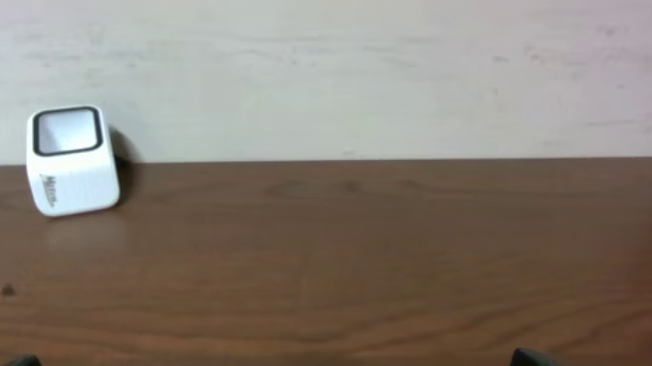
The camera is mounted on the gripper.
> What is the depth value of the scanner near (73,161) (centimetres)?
47.5 cm.
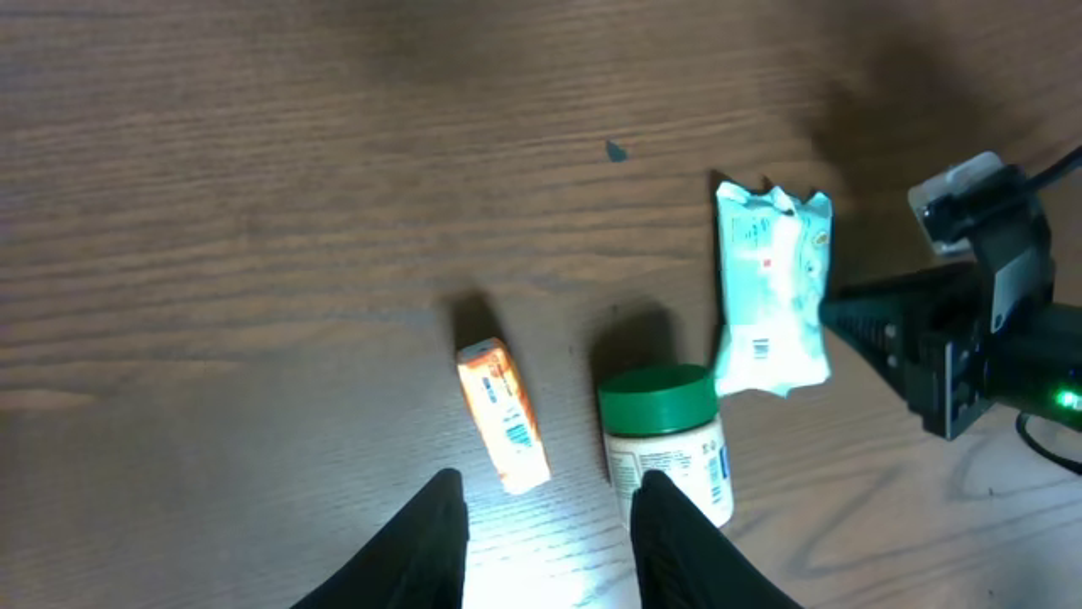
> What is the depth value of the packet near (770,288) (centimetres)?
34.5 cm.
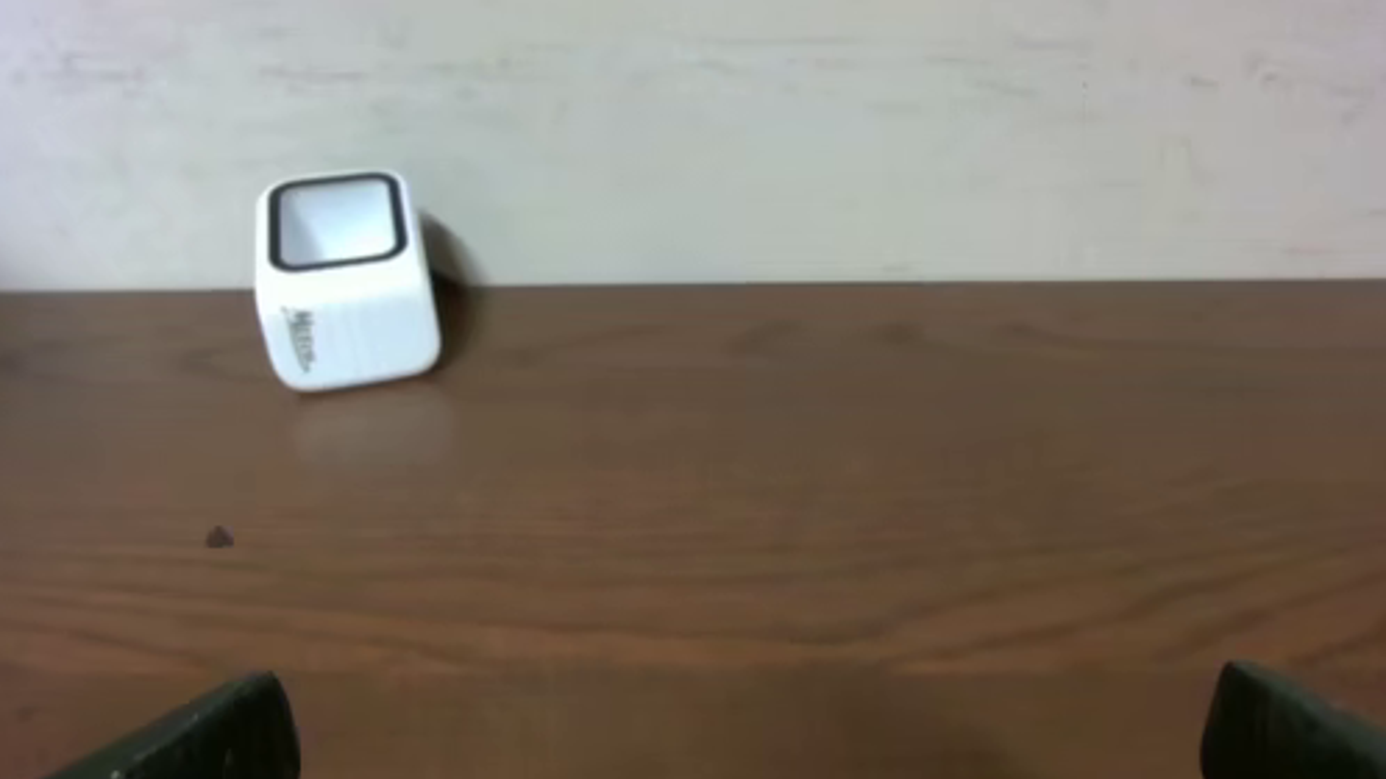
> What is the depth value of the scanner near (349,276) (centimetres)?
47.6 cm.
